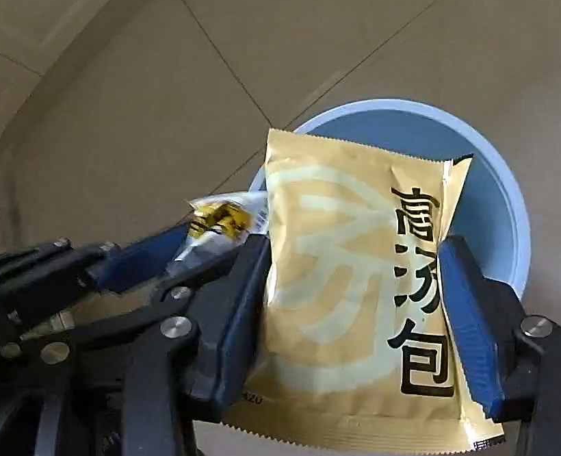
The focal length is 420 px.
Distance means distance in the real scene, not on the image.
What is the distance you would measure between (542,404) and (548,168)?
0.485m

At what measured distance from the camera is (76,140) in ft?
2.552

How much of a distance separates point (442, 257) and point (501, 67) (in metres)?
0.481

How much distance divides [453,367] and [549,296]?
0.430m

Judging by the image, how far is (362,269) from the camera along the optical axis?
12.0cm

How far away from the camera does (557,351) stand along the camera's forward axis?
0.240 feet

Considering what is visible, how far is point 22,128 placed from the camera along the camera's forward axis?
877 millimetres

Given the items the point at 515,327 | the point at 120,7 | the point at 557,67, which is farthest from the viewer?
the point at 120,7

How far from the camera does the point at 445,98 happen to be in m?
0.503

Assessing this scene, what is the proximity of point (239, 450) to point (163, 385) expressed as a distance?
61.6 centimetres

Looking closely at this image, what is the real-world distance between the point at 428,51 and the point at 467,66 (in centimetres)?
6.0

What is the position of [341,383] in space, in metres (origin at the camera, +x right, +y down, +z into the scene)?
(0.014, 0.040, 0.103)

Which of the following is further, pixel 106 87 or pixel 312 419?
pixel 106 87

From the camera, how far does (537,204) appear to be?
447mm

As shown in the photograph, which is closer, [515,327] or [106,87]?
[515,327]

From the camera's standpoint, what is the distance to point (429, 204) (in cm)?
13.3

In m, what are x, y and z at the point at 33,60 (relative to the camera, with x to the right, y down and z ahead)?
(-0.556, -0.322, 0.759)

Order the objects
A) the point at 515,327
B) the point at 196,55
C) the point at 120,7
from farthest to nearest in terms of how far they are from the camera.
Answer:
the point at 120,7, the point at 196,55, the point at 515,327

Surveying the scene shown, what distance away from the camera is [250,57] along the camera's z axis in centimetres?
62.8

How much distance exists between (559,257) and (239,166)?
0.456 m

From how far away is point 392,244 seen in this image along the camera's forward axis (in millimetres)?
125

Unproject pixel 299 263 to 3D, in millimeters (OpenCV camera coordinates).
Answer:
(5, 10, 119)

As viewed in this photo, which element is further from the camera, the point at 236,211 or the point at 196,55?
the point at 196,55
